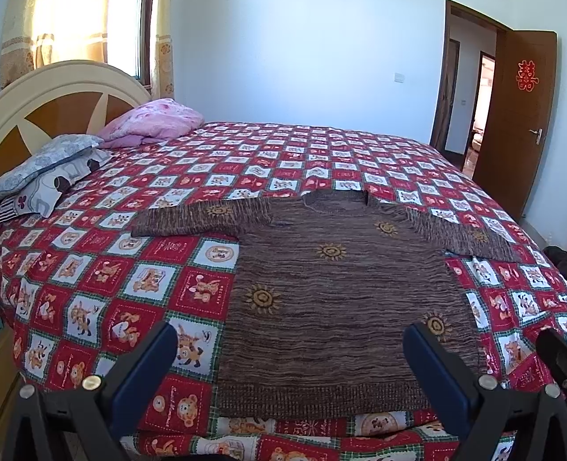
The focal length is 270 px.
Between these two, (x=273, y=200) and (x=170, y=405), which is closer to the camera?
(x=170, y=405)

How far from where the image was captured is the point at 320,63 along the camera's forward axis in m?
2.033

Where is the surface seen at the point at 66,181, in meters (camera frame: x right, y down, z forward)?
(-0.731, -0.177, 0.686)

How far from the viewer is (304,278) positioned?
42.3 centimetres

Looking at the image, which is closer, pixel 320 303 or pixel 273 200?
pixel 320 303

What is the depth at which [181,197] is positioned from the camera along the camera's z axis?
660 millimetres

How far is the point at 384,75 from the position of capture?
202.8 cm

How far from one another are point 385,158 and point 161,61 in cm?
168.6

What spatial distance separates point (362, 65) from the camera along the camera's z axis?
6.586 ft

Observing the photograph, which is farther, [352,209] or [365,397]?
[352,209]

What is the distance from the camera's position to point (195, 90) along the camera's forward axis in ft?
7.148

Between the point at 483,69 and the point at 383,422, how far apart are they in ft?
16.385

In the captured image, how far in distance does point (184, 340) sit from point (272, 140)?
1029mm

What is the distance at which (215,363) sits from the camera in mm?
310

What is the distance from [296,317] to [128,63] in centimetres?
203.9

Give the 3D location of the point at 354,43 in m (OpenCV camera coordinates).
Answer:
(0.612, -1.659, 1.905)

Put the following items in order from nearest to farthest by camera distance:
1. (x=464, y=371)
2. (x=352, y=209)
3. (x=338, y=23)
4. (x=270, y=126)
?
(x=464, y=371) < (x=352, y=209) < (x=270, y=126) < (x=338, y=23)

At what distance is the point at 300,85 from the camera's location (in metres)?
2.150

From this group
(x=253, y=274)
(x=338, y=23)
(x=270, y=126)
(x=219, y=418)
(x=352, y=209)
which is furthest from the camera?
(x=338, y=23)

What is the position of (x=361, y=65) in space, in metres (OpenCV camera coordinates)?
(0.674, -1.473, 2.012)

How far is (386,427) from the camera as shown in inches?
9.79

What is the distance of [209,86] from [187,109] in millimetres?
858

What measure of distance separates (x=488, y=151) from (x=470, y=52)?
84.77 inches
